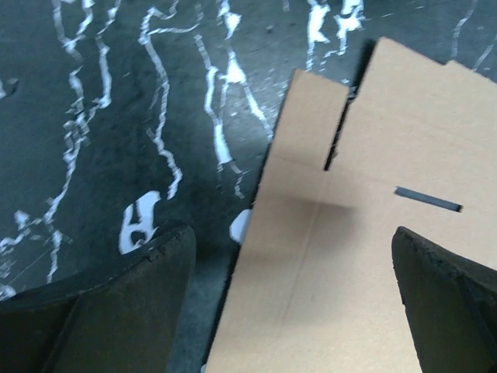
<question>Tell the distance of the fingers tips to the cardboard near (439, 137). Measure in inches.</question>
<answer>approximately 3.7 inches</answer>
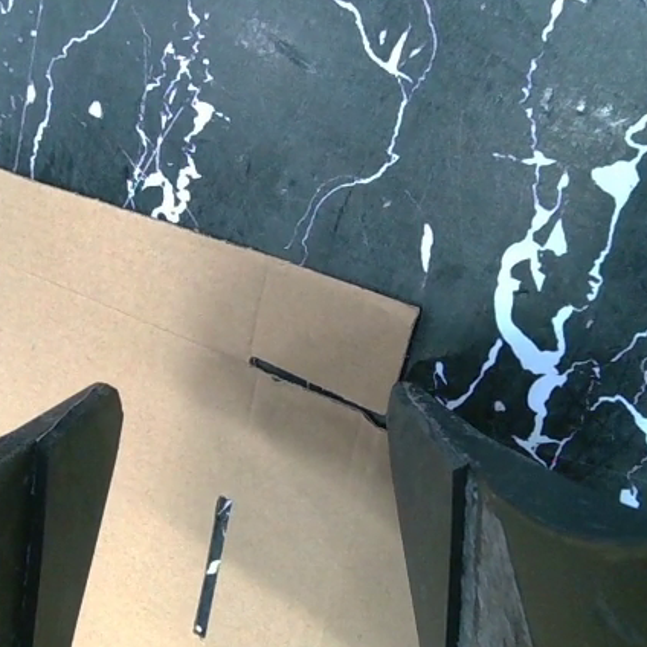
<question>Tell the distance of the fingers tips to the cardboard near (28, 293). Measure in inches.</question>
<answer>approximately 3.9 inches</answer>
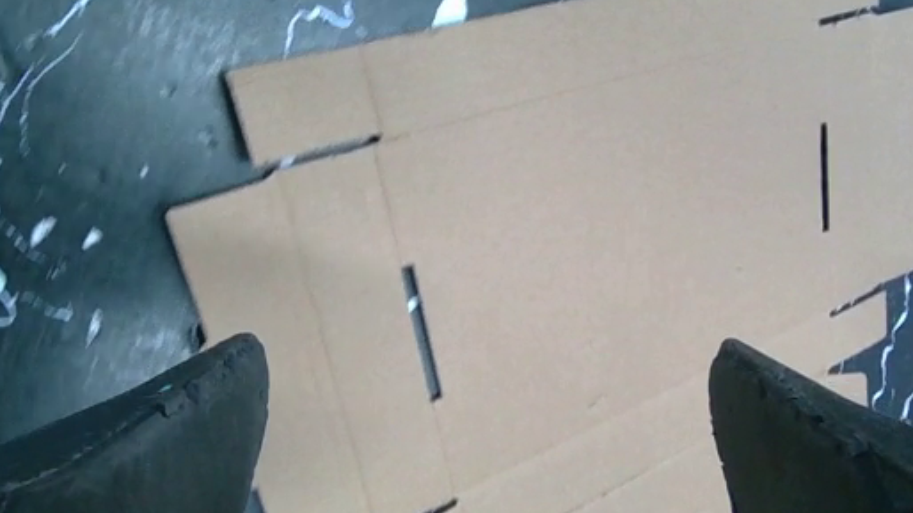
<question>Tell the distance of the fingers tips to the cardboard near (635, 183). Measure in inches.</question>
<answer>approximately 6.1 inches</answer>
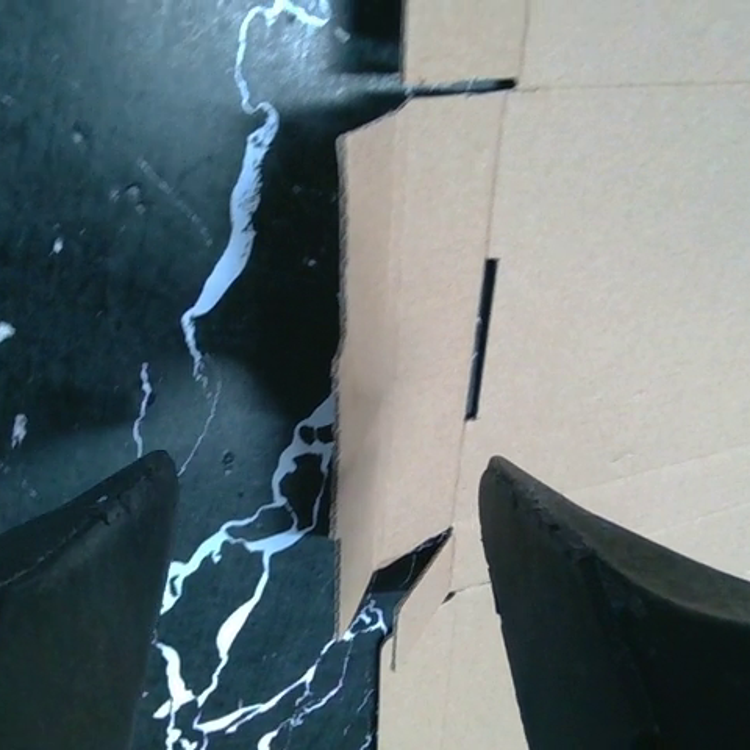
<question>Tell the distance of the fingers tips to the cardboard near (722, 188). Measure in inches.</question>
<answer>approximately 5.6 inches</answer>
